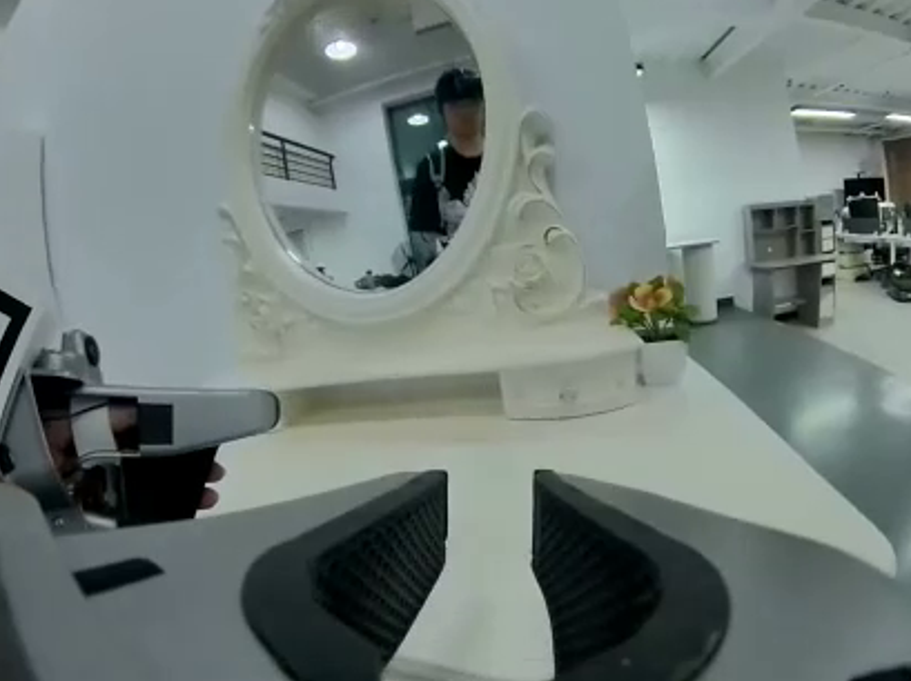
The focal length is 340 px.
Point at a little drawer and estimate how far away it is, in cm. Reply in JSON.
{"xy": [566, 386], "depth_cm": 39.0}
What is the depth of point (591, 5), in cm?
42.6
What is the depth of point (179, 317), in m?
0.579
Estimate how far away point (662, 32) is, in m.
2.111
